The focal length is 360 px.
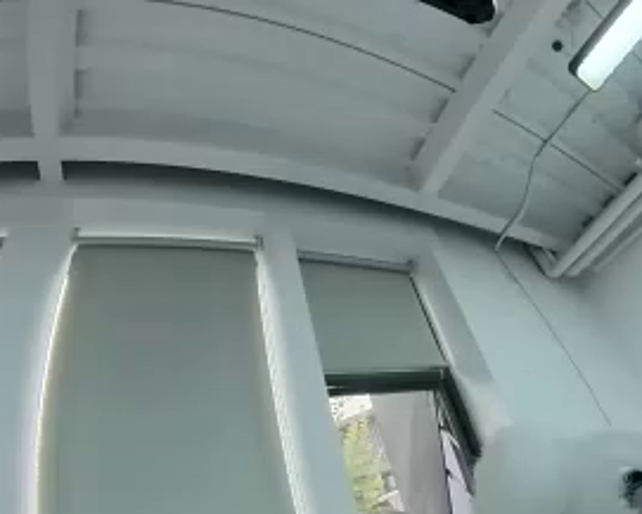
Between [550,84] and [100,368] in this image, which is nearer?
[100,368]

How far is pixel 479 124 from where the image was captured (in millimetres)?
1506

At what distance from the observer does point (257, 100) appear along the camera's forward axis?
1.50 metres

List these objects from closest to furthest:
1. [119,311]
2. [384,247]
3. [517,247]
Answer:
[119,311] < [384,247] < [517,247]

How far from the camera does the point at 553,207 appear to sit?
216.5 cm

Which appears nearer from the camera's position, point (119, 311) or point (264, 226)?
point (119, 311)

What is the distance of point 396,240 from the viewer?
5.832 feet

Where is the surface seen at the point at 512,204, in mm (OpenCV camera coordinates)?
(1162, -384, 2106)

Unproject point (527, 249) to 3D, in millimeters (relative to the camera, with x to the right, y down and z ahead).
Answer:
(1390, -119, 2263)

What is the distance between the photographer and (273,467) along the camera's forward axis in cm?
95.7

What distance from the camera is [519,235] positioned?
80.53 inches

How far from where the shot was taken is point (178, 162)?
142.4 centimetres

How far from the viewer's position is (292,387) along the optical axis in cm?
106.0

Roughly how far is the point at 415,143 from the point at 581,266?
1395mm

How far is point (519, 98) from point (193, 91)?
1431 mm

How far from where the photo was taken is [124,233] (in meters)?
1.44

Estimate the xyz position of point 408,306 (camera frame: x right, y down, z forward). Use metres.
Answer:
(0.418, 0.229, 1.696)

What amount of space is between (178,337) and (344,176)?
0.94 m

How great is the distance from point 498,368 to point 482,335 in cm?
17.2

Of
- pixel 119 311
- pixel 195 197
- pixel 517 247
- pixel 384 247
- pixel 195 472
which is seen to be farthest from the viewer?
pixel 517 247

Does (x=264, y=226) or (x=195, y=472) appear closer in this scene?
(x=195, y=472)

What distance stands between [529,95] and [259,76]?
123.2 centimetres

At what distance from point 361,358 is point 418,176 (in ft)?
3.06
